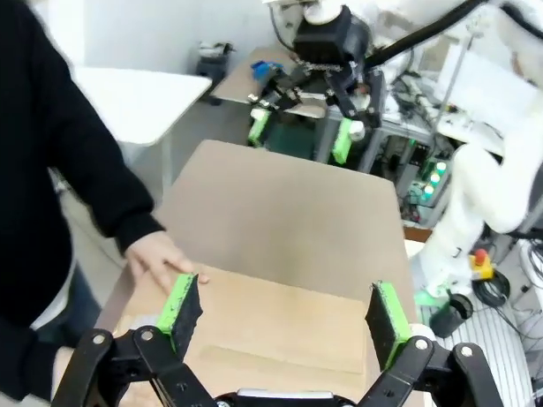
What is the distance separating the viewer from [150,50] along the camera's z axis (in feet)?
7.06

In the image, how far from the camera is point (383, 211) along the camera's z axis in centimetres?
81.7

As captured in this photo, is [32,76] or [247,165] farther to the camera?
[247,165]

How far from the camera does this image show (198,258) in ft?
2.05

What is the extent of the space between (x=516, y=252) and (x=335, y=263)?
726 millimetres

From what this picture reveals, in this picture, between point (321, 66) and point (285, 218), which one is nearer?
point (321, 66)

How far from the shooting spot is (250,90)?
1.66 m

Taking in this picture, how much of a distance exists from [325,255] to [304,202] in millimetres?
166

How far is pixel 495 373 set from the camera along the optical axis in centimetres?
61.2

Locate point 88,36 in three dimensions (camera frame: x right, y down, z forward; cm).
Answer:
(-102.6, -94.3, 142.0)

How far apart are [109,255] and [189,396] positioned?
1749mm

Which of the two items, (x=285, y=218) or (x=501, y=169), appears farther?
(x=285, y=218)

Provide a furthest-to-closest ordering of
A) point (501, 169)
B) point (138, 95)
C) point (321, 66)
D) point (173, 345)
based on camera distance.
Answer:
point (138, 95), point (501, 169), point (321, 66), point (173, 345)

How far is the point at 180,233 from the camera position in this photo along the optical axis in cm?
66.6

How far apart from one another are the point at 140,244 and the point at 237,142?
210.5cm

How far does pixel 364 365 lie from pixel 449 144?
200.7 centimetres

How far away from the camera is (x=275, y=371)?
14.92 inches

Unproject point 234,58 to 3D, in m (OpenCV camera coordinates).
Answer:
(-0.367, -1.443, 2.953)

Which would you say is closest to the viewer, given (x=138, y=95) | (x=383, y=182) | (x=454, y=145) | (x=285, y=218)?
(x=285, y=218)

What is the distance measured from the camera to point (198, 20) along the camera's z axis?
8.844ft

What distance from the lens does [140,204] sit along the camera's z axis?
0.48 meters

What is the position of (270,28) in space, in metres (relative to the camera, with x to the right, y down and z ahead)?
(-0.006, -1.649, 2.712)

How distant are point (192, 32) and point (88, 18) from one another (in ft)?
4.92
